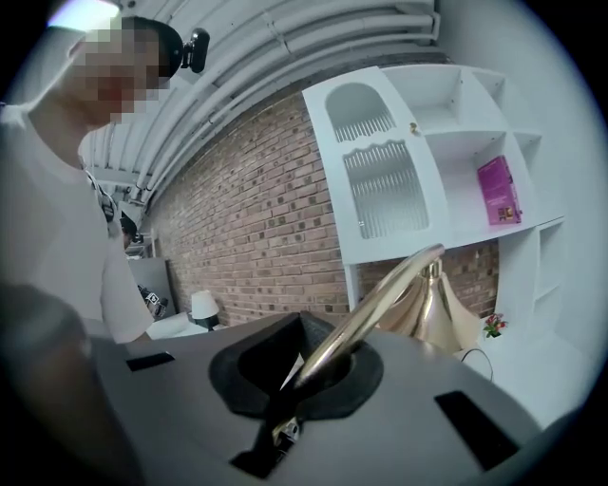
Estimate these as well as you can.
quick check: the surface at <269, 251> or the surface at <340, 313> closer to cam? surface at <340, 313>
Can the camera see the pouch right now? No.
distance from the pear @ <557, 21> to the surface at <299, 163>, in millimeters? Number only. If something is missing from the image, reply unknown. unknown
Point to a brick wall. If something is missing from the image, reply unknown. <256, 219>
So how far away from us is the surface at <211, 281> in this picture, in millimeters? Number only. 1141
